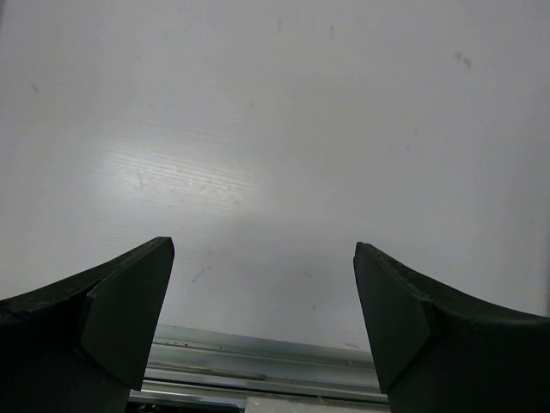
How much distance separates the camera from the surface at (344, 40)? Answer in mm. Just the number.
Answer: 411
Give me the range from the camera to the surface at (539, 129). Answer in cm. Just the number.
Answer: 43.7
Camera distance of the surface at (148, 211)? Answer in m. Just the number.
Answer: 0.382
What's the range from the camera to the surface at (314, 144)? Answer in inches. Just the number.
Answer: 16.0
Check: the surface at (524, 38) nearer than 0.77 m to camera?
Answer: Yep
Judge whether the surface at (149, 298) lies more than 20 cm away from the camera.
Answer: Nope
